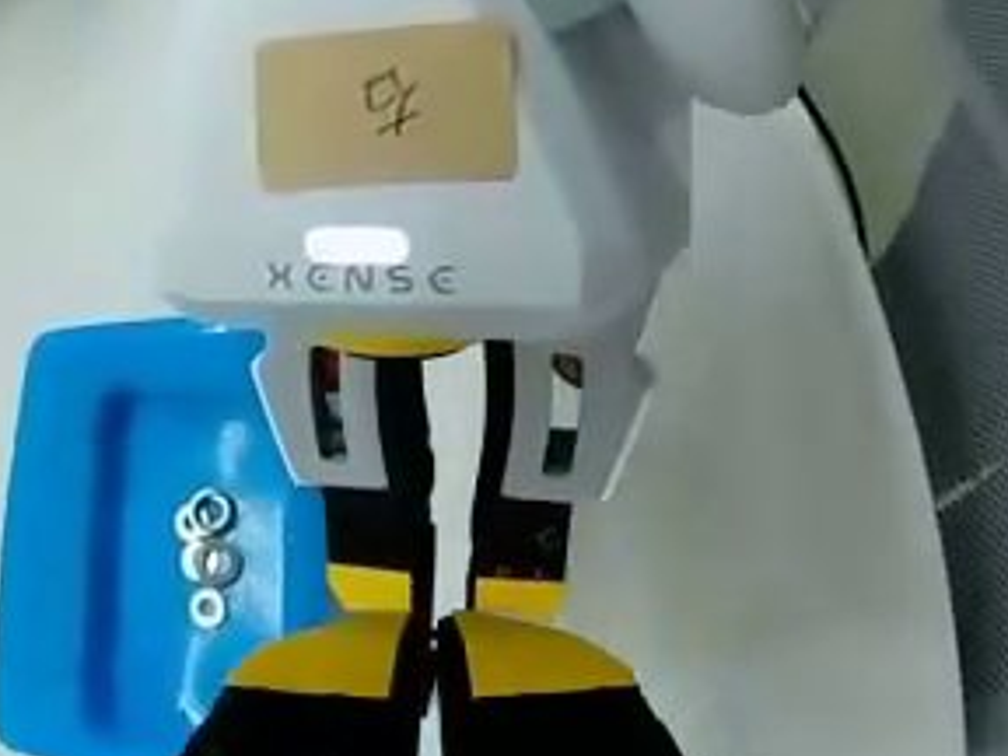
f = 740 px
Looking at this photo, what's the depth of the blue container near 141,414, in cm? 30.5
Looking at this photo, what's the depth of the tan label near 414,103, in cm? 6.8
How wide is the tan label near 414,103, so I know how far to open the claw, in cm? 1.5
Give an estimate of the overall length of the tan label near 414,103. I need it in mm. 25
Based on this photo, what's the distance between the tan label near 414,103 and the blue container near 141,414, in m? 0.278
